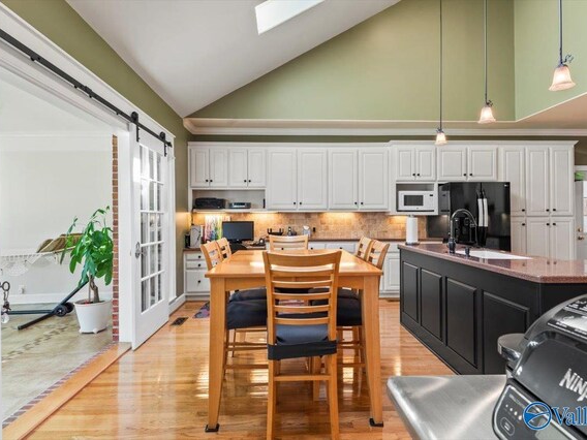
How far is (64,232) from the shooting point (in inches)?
186

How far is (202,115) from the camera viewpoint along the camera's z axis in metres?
4.63

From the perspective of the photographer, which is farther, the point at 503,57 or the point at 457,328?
the point at 503,57

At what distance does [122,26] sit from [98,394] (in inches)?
113

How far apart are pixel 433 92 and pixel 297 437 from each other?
4.80 metres

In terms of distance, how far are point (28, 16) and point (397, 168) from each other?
4374mm

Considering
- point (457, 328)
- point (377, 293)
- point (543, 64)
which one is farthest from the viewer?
point (543, 64)

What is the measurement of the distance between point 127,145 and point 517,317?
346 centimetres

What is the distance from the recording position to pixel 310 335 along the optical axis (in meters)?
1.77

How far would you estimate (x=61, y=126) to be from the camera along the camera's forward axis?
4438 millimetres

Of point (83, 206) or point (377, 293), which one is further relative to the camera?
point (83, 206)

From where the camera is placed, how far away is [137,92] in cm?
325

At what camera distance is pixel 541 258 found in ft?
7.31

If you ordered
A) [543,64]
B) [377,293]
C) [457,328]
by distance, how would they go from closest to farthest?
[377,293], [457,328], [543,64]

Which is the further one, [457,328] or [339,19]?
[339,19]

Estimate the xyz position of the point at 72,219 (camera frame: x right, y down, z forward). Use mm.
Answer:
(-3353, -9, 4768)

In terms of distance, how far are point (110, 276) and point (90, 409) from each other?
1.61m

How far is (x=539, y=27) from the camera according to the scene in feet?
13.5

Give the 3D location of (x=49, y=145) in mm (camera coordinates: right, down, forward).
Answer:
(-3687, -1133, 4740)

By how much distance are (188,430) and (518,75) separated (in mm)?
5885

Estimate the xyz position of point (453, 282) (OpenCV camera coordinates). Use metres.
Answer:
(1.31, 0.51, 2.49)

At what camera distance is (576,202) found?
197 inches

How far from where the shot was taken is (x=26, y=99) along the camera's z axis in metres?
3.50
